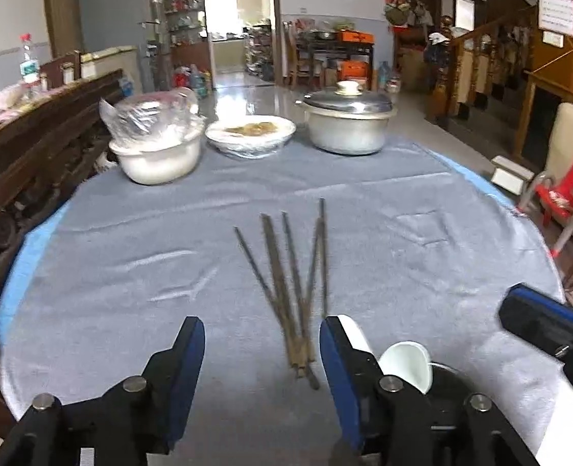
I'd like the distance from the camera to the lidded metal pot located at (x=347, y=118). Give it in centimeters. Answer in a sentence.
The estimated depth of the lidded metal pot located at (x=347, y=118) from the camera is 57.1 cm.
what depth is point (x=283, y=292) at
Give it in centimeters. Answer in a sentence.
The scene depth at point (x=283, y=292) is 33.2 cm.
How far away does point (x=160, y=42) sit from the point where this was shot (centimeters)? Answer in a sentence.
The z-distance from the camera to point (x=160, y=42) is 285.0 cm.
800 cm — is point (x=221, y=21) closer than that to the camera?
yes
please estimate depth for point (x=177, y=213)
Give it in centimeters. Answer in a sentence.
From where the picture was taken, point (x=177, y=213) is about 45.8 cm away.
